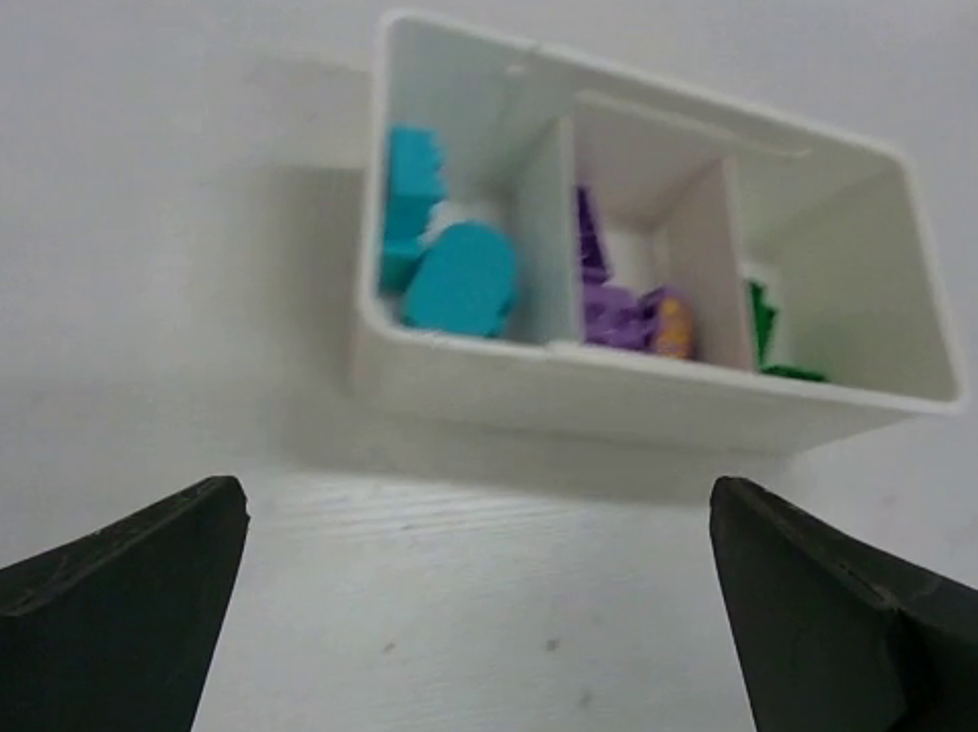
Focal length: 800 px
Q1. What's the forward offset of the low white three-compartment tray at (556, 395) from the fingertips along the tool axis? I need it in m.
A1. 0.118 m or so.

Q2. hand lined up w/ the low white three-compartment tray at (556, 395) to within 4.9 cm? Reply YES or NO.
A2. NO

